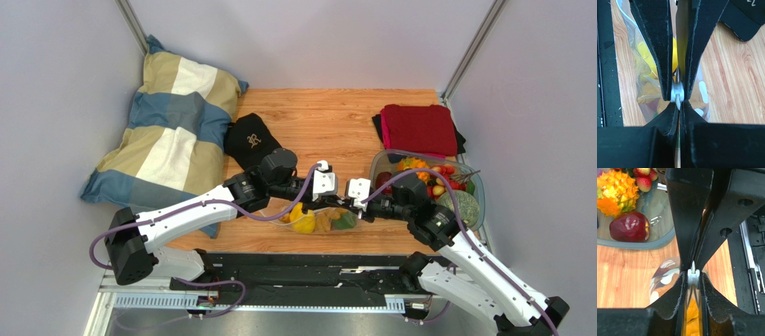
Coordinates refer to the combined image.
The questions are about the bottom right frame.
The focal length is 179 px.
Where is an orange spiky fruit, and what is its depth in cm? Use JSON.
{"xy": [613, 192], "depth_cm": 38.0}
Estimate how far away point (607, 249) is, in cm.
44.4
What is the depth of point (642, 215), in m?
0.402
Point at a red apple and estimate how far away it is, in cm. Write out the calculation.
Location: (629, 227)
Edge pixels: (609, 226), (649, 226)
Apparent span = 649 - 609 = 40 px
True span ≈ 8.6 cm
Distance = focal length × true span / apparent span = 179 × 8.6 / 40 = 38.5 cm
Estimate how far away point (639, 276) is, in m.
0.409
